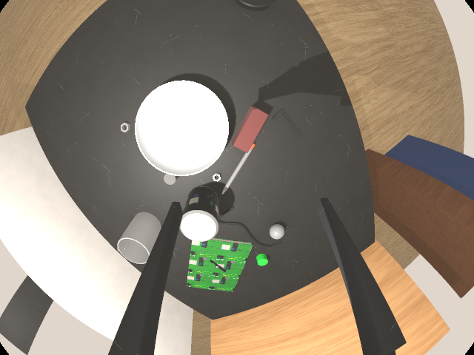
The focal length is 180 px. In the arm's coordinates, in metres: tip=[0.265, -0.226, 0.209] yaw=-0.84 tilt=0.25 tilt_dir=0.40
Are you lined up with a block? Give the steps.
Block: at (249, 129)
Spot straight below the gripper: (231, 142)
Offset right in the picture ≈ 0.031 m
Offset up in the picture ≈ 0.033 m
Picture right, in the arm's axes = (cos(yaw), sin(yaw)) = (cos(-0.84), sin(-0.84)) = (0.667, -0.745)
Picture up, in the arm's axes = (-sin(yaw), cos(yaw)) = (0.745, 0.667)
Move = offset right * picture right + offset up * picture up = 0.031 * (0.667, -0.745) + 0.033 * (0.745, 0.667) = (0.045, -0.001) m
Target = tip + move = (0.265, -0.226) + (0.045, -0.001) = (0.310, -0.227) m
Distance to move = sqrt(0.045^2 + (-0.001)^2) = 0.045 m
Lined up (within 0.02 m)? 0.045 >= 0.02, so no
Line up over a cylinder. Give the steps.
Cylinder: at (169, 179)
Spot straight below the gripper: (231, 142)
Offset right in the picture ≈ -0.136 m
Offset up in the picture ≈ -0.066 m
Picture right, in the arm's axes = (cos(yaw), sin(yaw)) = (cos(-0.84), sin(-0.84)) = (0.667, -0.745)
Picture up, in the arm's axes = (-sin(yaw), cos(yaw)) = (0.745, 0.667)
Move = offset right * picture right + offset up * picture up = -0.136 * (0.667, -0.745) + (-0.066) * (0.745, 0.667) = (-0.140, 0.057) m
Target = tip + move = (0.265, -0.226) + (-0.140, 0.057) = (0.125, -0.169) m
Distance to move = sqrt((-0.140)^2 + 0.057^2) = 0.151 m
Lined up before the move (within 0.02 m)? 0.151 >= 0.02, so no
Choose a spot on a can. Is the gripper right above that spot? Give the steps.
Can: at (201, 214)
Spot straight below the gripper: (231, 142)
Offset right in the picture ≈ -0.063 m
Offset up in the picture ≈ -0.103 m
Picture right, in the arm's axes = (cos(yaw), sin(yaw)) = (cos(-0.84), sin(-0.84)) = (0.667, -0.745)
Picture up, in the arm's axes = (-sin(yaw), cos(yaw)) = (0.745, 0.667)
Move = offset right * picture right + offset up * picture up = -0.063 * (0.667, -0.745) + (-0.103) * (0.745, 0.667) = (-0.119, -0.022) m
Target = tip + move = (0.265, -0.226) + (-0.119, -0.022) = (0.146, -0.248) m
Distance to move = sqrt((-0.119)^2 + (-0.022)^2) = 0.121 m
Lined up (within 0.02 m)? 0.121 >= 0.02, so no
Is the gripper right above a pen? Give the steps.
Pen: at (237, 169)
Spot straight below the gripper: (231, 142)
Offset right in the picture ≈ 0.011 m
Offset up in the picture ≈ -0.058 m
Picture right, in the arm's axes = (cos(yaw), sin(yaw)) = (cos(-0.84), sin(-0.84)) = (0.667, -0.745)
Picture up, in the arm's axes = (-sin(yaw), cos(yaw)) = (0.745, 0.667)
Move = offset right * picture right + offset up * picture up = 0.011 * (0.667, -0.745) + (-0.058) * (0.745, 0.667) = (-0.036, -0.047) m
Target = tip + move = (0.265, -0.226) + (-0.036, -0.047) = (0.229, -0.273) m
Distance to move = sqrt((-0.036)^2 + (-0.047)^2) = 0.059 m
Lined up (within 0.02 m)? 0.059 >= 0.02, so no
